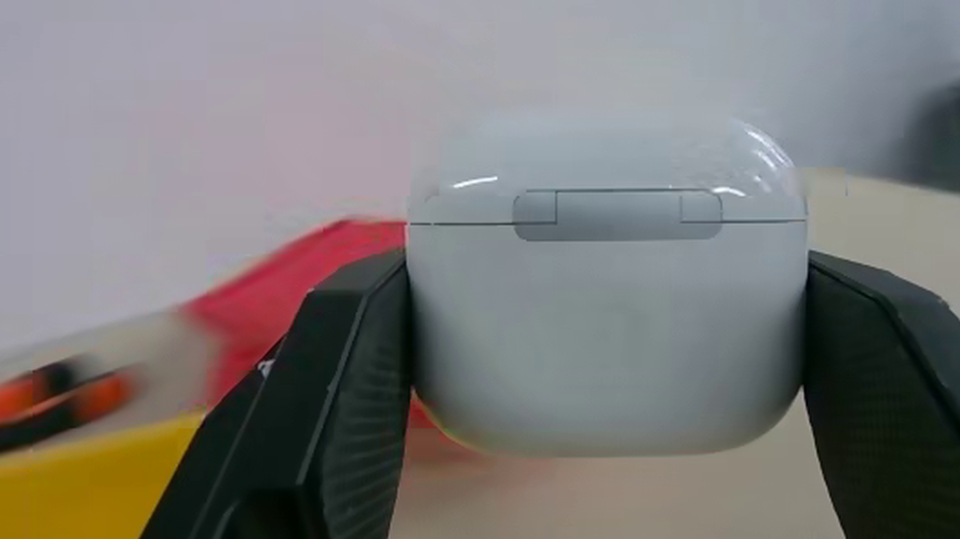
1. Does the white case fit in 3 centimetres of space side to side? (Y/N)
N
